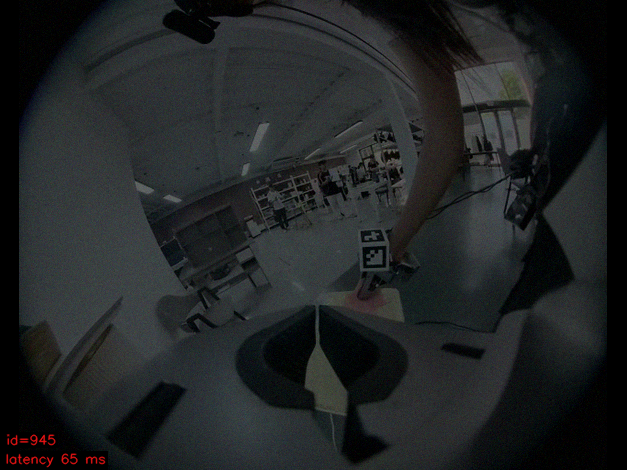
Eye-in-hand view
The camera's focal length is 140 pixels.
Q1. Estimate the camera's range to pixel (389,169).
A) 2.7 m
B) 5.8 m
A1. A)

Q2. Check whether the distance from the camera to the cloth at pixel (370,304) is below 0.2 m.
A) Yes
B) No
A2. B)

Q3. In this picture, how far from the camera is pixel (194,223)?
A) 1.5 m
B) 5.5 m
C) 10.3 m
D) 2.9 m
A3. A)

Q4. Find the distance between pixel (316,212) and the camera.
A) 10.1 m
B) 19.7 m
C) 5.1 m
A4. C)

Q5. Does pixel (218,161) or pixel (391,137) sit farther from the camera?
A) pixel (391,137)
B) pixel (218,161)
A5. B)

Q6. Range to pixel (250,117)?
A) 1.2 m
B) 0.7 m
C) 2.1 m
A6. C)

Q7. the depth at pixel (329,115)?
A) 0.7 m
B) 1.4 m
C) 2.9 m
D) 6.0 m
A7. C)

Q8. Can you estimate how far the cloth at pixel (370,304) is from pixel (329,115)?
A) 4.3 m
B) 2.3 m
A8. A)

